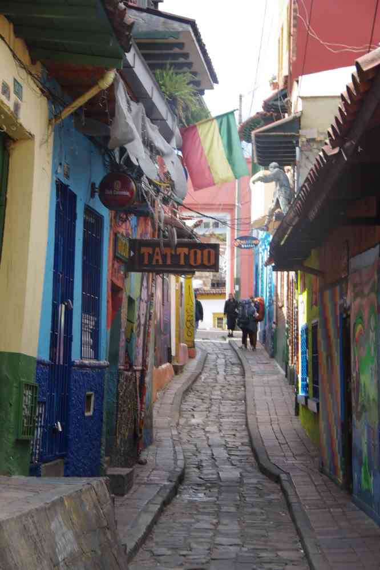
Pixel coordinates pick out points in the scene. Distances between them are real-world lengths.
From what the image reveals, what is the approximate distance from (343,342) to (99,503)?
603cm

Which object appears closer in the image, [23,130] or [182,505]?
[23,130]

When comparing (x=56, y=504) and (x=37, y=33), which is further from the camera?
(x=37, y=33)

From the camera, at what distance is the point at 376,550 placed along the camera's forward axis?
789 cm

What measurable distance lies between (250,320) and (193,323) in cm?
190

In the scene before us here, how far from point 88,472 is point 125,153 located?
13.9 ft

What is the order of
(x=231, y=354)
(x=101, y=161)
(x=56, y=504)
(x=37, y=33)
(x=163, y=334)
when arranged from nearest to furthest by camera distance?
(x=56, y=504) < (x=37, y=33) < (x=101, y=161) < (x=163, y=334) < (x=231, y=354)

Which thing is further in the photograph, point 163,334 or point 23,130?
point 163,334

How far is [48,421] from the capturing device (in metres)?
8.62

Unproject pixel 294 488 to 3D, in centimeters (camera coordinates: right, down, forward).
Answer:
(138, 271, 1123)

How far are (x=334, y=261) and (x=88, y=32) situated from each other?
5.95 metres

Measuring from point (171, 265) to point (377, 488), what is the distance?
157 inches

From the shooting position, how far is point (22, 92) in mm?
7434

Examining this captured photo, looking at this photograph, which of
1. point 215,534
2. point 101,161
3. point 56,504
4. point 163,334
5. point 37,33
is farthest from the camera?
point 163,334

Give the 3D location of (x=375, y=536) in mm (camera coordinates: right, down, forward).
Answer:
(1859, 2519, 8461)

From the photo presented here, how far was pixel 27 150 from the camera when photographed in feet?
25.4

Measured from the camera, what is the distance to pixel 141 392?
13.9 metres

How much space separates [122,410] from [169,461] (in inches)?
61.1

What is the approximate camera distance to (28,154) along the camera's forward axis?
773cm

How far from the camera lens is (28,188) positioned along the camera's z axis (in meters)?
7.62

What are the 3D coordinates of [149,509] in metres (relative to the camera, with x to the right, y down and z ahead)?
(-0.47, 2.57, 9.68)

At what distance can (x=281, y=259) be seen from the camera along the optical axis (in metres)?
14.6

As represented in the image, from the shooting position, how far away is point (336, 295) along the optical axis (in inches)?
472
